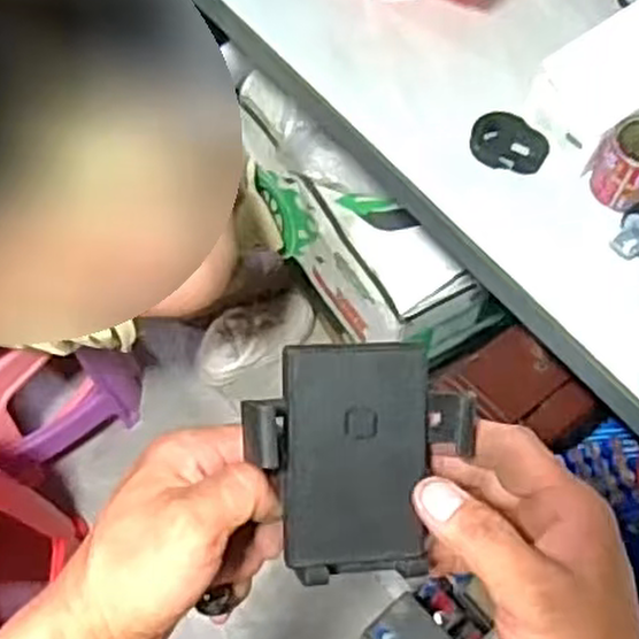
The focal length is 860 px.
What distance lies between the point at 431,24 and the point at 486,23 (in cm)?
6.2

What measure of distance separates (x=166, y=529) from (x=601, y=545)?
181mm

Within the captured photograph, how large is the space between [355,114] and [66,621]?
26.91 inches

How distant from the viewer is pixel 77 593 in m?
0.35

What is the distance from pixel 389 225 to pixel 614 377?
0.47 m

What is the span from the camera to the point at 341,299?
1304 mm

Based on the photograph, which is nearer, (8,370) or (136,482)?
(136,482)

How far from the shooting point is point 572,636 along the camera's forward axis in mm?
328

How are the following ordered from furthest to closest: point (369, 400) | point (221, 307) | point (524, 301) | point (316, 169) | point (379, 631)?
point (221, 307) > point (316, 169) > point (379, 631) > point (524, 301) > point (369, 400)

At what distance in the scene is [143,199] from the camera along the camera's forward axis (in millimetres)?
1293

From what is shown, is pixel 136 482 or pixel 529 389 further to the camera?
pixel 529 389

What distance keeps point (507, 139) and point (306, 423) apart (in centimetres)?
60.0

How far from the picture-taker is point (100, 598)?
35.2 cm

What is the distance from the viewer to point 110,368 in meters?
1.48

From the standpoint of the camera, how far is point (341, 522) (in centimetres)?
37.9

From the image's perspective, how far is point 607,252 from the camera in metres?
0.86

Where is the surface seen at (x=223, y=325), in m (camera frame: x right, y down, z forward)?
(-0.175, 0.013, 1.562)

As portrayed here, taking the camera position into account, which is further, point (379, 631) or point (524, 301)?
point (379, 631)

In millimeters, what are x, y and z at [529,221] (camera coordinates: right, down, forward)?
(209, -96, 879)

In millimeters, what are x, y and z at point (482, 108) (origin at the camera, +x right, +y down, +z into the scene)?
(171, -221, 937)

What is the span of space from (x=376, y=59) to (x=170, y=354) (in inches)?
31.04

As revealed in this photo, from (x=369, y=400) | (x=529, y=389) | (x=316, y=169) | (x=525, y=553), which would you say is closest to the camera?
(x=525, y=553)

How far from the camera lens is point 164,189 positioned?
4.262ft
